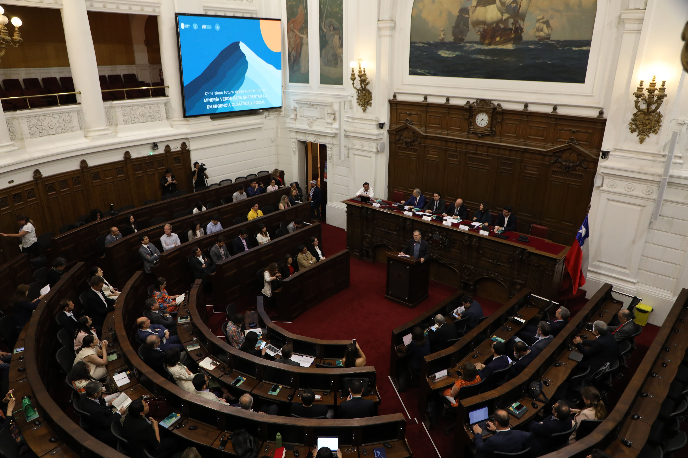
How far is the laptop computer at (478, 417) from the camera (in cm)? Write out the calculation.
Edges: (484, 406), (484, 428)
Actual size ~ 25.2 cm
Size in pixels = 428 - 406 = 22 px
Focal length ~ 450 px
Distance = focal length * actual size / size in pixels = 450 * 25.2 / 22 = 515.5 cm
